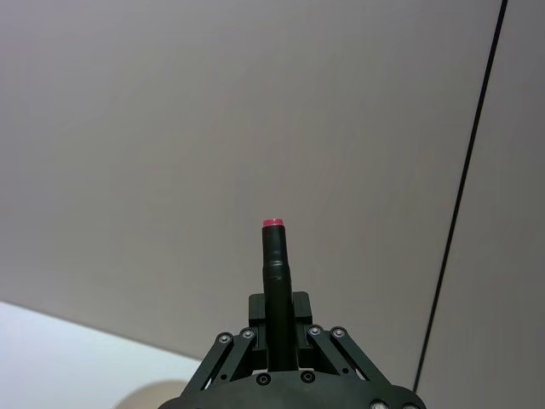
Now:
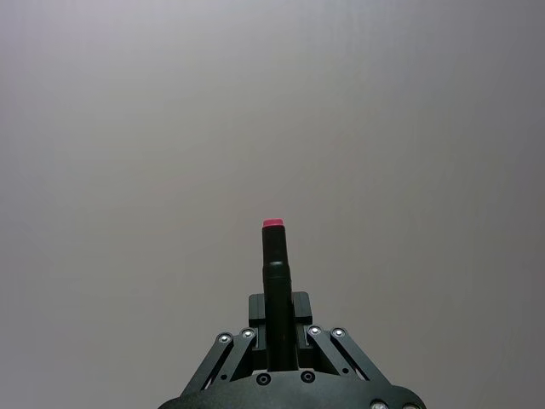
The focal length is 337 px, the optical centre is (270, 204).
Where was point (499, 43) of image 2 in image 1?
out of view
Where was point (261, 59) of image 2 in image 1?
out of view
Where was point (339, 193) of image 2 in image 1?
[265, 59]
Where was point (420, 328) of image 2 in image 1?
[334, 186]
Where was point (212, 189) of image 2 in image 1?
[146, 58]
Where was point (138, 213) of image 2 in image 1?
[78, 86]
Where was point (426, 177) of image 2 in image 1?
[346, 39]
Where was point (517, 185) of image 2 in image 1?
[429, 45]
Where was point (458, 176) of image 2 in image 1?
[376, 37]
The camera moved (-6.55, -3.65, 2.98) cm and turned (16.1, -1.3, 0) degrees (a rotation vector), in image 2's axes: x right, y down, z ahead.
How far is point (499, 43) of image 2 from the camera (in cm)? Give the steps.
In image 1: out of view, so can't triangulate
Depth ≈ 28.2 cm
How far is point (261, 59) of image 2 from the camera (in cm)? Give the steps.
In image 1: out of view, so can't triangulate
Depth ≈ 35.4 cm
